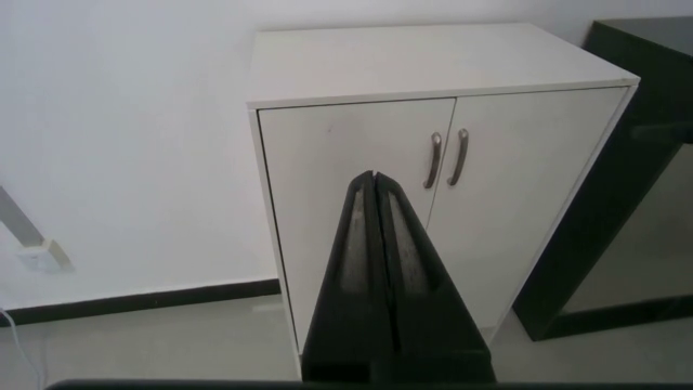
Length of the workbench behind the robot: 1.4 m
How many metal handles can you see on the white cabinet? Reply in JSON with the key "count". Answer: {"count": 2}
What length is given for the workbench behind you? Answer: 1.4 m
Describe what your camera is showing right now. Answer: A white cabinet stands against a white wall, with a dark-framed piece of furniture to its right and your black gripper in the foreground.
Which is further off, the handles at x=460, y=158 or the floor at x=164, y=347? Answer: the floor
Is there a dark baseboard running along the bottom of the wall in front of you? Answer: Yes, a dark baseboard runs along the bottom of the wall.
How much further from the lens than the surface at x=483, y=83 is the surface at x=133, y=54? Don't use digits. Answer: six inches
